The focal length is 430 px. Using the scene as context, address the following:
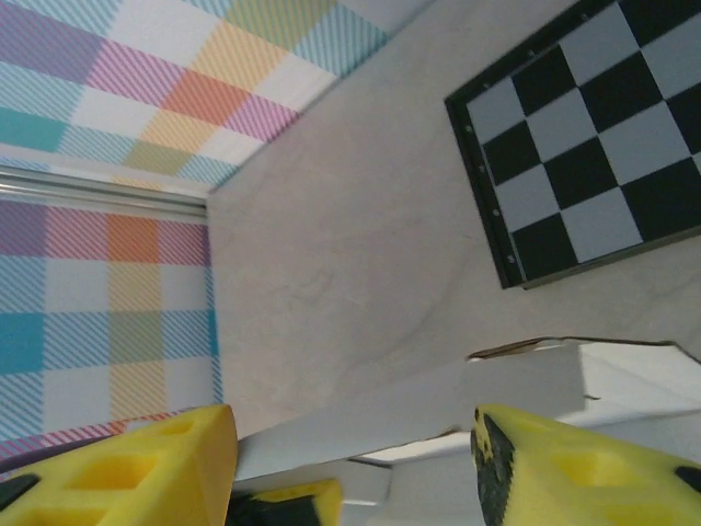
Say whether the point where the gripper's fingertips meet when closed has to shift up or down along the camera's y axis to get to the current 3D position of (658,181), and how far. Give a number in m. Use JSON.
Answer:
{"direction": "up", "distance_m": 0.087}

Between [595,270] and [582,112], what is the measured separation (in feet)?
0.383

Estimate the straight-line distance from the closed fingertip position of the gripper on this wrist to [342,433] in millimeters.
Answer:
88

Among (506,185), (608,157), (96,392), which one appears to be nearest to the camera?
(608,157)

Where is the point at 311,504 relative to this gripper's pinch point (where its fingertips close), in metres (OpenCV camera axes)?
(-0.023, 0.116, 0.176)

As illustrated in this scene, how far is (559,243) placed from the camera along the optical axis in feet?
1.008

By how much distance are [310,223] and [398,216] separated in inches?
6.09

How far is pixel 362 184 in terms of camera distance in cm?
51.6

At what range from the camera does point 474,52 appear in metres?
0.412

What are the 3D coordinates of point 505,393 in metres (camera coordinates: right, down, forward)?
(0.047, 0.038, 0.127)

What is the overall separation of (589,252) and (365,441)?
221 millimetres

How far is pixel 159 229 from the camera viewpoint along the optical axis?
2.633 feet

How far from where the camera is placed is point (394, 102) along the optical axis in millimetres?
483

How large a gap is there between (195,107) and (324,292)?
0.305 m

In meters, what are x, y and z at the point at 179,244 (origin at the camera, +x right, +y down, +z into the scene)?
(-0.317, -0.038, 0.820)

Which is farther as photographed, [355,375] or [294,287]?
[294,287]

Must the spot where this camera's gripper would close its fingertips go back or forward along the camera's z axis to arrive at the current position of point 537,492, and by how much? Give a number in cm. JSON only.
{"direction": "back", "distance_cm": 3.1}

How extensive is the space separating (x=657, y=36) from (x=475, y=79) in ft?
0.419

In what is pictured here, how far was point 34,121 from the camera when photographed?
0.556 metres

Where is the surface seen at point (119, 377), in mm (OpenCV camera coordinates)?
(-364, 182, 691)

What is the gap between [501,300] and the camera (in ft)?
1.246

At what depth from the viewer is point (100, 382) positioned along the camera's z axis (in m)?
0.671

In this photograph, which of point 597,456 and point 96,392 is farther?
point 96,392

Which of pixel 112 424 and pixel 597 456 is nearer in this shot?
pixel 597 456

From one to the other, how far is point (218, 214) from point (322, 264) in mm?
316

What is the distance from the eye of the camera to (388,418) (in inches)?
6.08

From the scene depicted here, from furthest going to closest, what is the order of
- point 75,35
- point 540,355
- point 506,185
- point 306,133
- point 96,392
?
point 96,392 → point 306,133 → point 75,35 → point 506,185 → point 540,355
